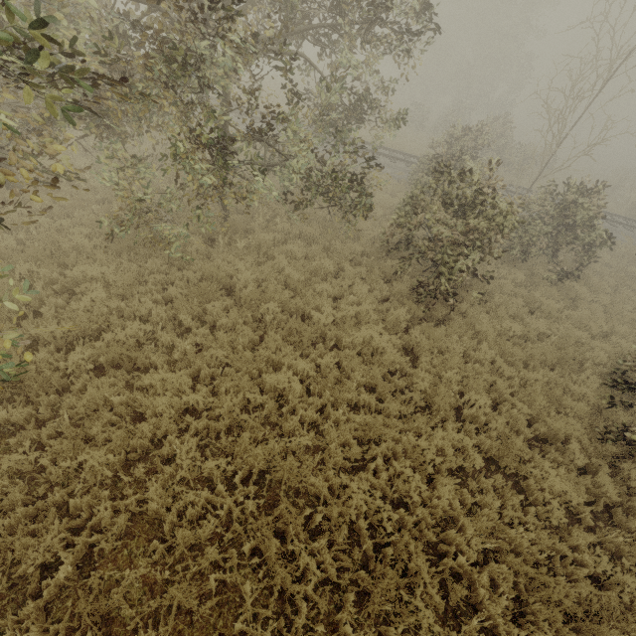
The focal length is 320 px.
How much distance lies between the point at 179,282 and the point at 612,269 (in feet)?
59.1

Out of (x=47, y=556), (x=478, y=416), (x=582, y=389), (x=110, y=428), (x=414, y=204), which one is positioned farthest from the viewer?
(x=414, y=204)

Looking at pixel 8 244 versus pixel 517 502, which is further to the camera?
pixel 8 244

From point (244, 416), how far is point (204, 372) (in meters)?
1.31

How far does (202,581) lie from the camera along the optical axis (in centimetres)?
412

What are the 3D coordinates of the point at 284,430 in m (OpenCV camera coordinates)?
(-0.59, 1.99, 5.62)

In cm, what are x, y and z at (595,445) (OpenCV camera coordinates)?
(589, 271, 674)

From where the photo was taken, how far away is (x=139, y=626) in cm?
372

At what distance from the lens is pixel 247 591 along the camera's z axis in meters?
4.02

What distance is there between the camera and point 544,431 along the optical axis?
22.6 ft

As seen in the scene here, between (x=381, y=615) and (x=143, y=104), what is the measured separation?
28.4ft

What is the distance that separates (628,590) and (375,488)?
396 cm

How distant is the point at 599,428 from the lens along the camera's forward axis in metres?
6.55

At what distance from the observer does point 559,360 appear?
8.78m

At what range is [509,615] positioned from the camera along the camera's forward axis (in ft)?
14.9

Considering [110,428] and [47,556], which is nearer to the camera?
[47,556]

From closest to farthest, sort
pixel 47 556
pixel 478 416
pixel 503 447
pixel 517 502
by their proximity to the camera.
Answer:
pixel 47 556 → pixel 517 502 → pixel 503 447 → pixel 478 416

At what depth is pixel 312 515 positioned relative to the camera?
4.95m

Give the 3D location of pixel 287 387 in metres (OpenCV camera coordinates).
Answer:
(-0.59, 1.34, 6.16)

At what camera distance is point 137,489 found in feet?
15.4

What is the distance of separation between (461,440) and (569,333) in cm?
612

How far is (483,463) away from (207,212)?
729cm

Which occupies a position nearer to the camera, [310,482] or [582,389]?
[310,482]
